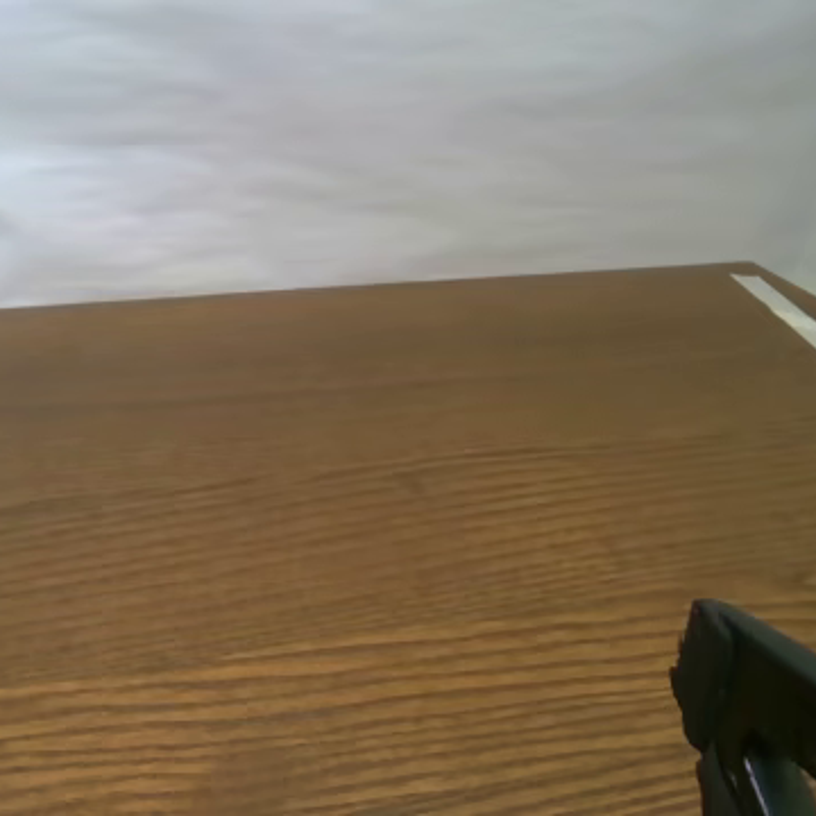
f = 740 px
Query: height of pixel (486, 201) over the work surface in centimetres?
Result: 7.0 cm.
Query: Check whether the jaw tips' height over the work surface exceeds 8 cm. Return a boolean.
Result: True.
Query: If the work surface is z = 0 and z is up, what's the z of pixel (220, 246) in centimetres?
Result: 4.1 cm.
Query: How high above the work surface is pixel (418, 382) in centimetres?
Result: 0.0 cm.
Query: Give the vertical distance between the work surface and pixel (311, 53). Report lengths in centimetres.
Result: 18.5 cm.
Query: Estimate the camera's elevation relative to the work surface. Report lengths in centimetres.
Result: 25.3 cm.
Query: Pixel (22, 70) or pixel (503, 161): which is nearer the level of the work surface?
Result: Pixel (503, 161).
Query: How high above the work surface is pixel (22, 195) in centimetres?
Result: 8.9 cm.
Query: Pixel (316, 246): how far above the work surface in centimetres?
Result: 3.7 cm.
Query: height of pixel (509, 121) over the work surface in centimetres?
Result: 13.5 cm.
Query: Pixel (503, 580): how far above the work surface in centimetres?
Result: 0.0 cm.
